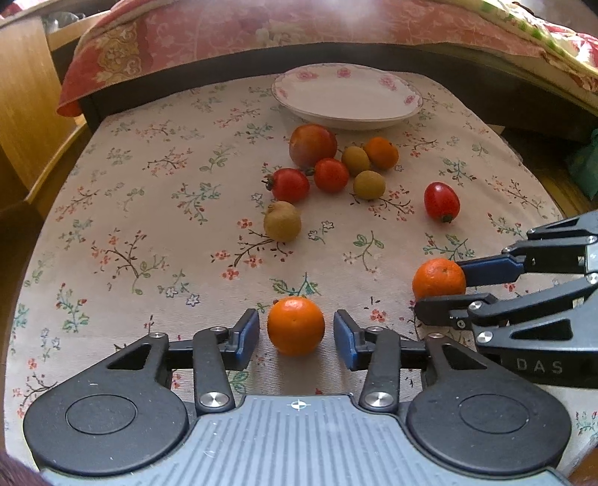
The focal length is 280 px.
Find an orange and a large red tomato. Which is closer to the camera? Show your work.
Orange: pixel (295, 321), depth ≈ 13.4 cm
Large red tomato: pixel (441, 201), depth ≈ 19.9 cm
Depths: 13.4 < 19.9
Closer: orange
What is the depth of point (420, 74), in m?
0.409
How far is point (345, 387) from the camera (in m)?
0.146
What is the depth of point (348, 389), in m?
0.145
